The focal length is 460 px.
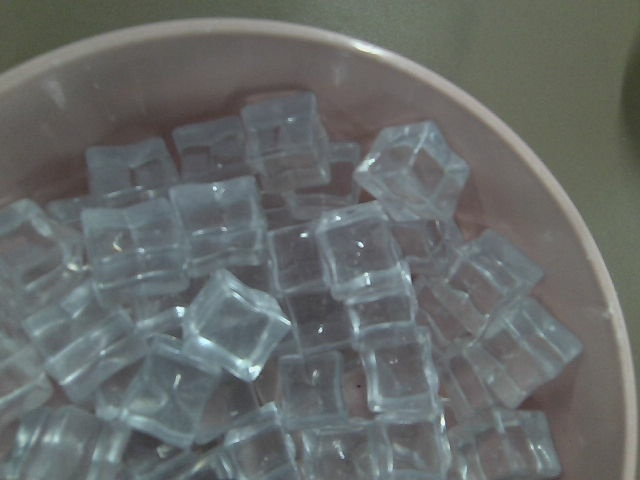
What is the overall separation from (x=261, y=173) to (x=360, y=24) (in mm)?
116

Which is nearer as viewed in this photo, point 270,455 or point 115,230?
point 115,230

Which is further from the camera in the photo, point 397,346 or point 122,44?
point 397,346

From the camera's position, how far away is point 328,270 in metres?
0.153

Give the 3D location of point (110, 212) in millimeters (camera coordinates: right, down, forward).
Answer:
(-59, -7, 130)

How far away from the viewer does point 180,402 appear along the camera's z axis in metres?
0.140

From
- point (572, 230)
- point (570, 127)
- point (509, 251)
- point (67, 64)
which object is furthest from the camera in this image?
point (570, 127)

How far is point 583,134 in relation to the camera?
9.41 inches

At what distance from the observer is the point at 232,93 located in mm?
130

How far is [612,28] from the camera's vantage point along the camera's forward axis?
0.802 ft

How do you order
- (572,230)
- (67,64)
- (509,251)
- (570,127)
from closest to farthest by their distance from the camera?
(67,64) → (572,230) → (509,251) → (570,127)

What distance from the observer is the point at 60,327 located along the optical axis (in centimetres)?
12.9

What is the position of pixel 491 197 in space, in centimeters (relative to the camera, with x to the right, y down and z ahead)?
(5.3, -1.3, 14.5)

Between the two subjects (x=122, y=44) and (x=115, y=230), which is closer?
(x=122, y=44)

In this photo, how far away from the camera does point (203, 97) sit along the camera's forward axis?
0.130 m

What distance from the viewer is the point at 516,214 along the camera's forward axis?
14.2 cm

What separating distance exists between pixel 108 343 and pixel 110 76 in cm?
7.4

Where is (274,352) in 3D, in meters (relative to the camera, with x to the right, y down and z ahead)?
(-0.016, 0.039, 0.160)

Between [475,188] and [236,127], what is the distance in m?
0.077

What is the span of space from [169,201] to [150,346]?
0.044 m

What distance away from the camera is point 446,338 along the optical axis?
0.166 m

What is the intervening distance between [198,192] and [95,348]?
0.176 feet

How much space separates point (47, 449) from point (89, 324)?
3.6cm
